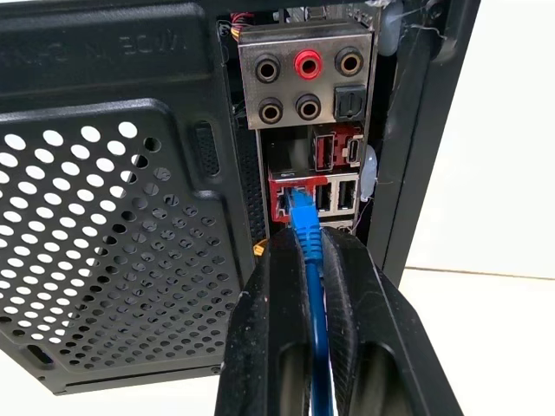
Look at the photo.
So how much further back is pixel (240, 212) than pixel (326, 78), then? Answer in a sentence. Pixel (240, 212) sits 0.026 m further back.
From where this photo was taken, how far away is the black computer tower at (104, 217)? Tell me briefly. 0.117 m, roughly.
Compare the depth of pixel (218, 243) and pixel (146, 102). Which is farther? Tell me briefly. Pixel (218, 243), I'd say.
Point to a port, then give the depth in m. (286, 198), 0.121 m
